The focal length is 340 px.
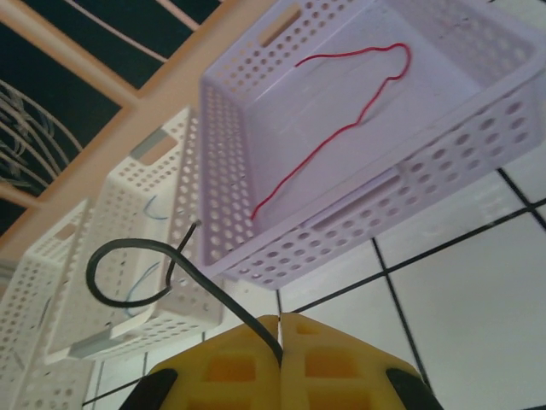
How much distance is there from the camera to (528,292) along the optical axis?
0.619 feet

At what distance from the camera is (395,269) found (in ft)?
0.808

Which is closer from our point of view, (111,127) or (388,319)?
(388,319)

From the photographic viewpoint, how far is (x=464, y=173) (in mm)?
227

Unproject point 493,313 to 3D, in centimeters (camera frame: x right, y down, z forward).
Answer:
(12.9, 6.1, 19.5)

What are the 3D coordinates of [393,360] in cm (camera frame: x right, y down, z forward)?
(2.4, 3.0, 6.6)

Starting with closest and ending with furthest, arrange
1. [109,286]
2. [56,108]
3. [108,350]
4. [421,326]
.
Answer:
[421,326] → [108,350] → [109,286] → [56,108]

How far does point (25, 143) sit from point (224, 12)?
42.6 cm

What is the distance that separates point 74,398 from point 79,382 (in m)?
0.019

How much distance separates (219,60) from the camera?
1.498 feet

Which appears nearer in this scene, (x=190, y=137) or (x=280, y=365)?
(x=280, y=365)

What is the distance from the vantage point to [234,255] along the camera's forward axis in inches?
9.56

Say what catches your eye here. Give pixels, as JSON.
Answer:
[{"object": "red wire", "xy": [322, 143]}, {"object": "black cable", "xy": [206, 287]}]

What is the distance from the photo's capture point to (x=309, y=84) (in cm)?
42.6

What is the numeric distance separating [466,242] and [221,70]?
1.246 feet

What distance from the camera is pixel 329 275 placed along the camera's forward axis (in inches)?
11.04

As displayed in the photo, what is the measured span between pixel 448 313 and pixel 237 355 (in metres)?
0.186

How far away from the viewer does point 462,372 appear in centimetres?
19.1
